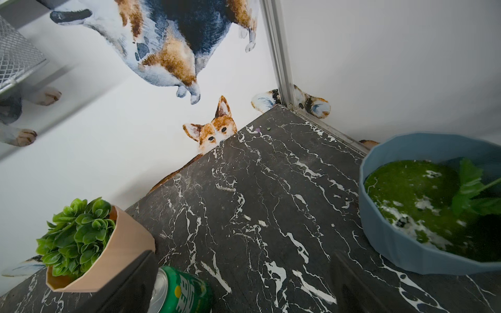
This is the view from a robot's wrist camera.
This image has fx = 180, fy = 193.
Suppose a coordinate system puts the green-and-gold can located at (181, 292) at a higher x than the potted plant located at (94, 239). Toward which image side, right or left, does x increase?
Answer:
right
Would the potted plant located at (94, 239) sit on the left once the photo is rotated through 180 degrees?
Answer:
no
A graduated filter darkens the photo progressively toward its bottom edge. Which of the green-and-gold can located at (181, 292) or the potted plant located at (94, 239) gets darkened more?
Answer:
the green-and-gold can
